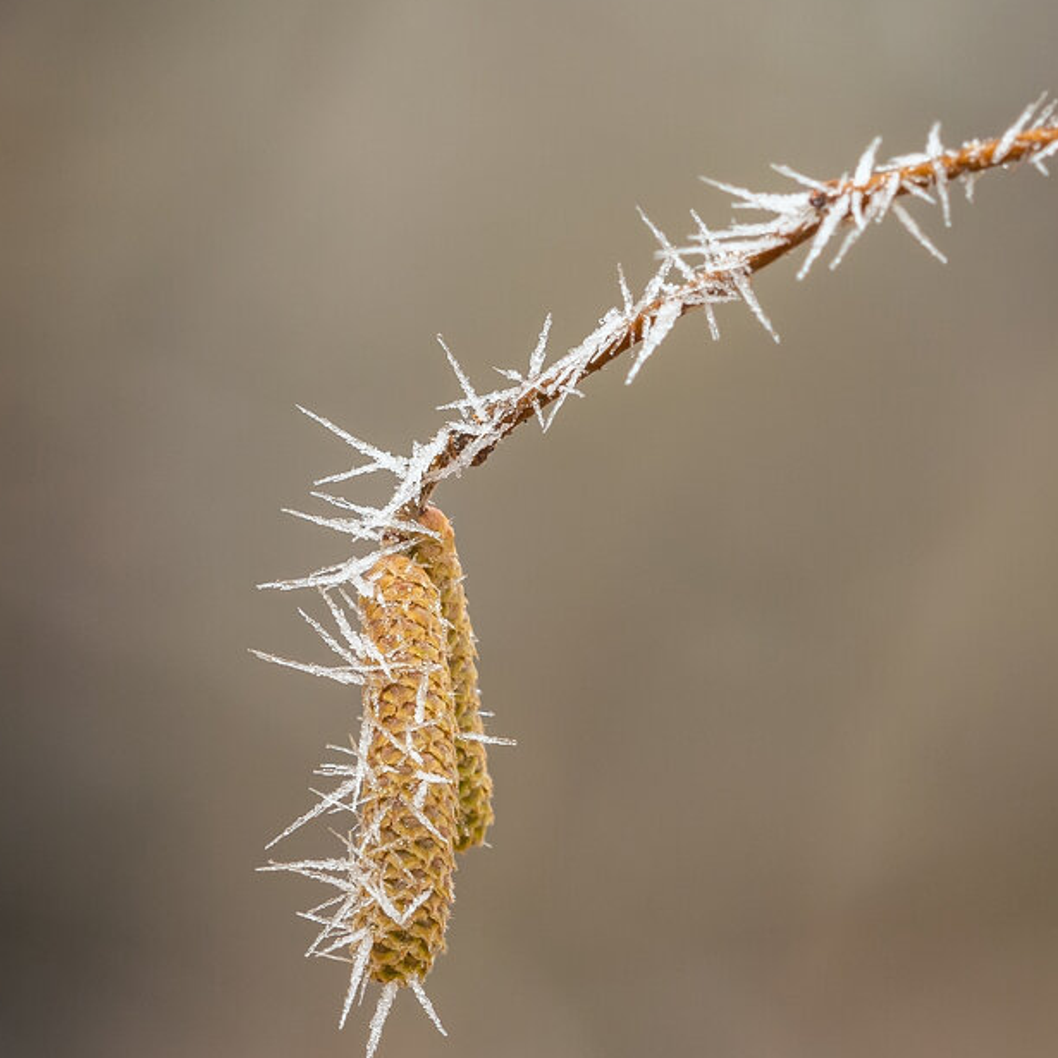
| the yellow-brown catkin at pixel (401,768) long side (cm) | 2.0 |
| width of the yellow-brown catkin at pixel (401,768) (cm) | 0.4 |
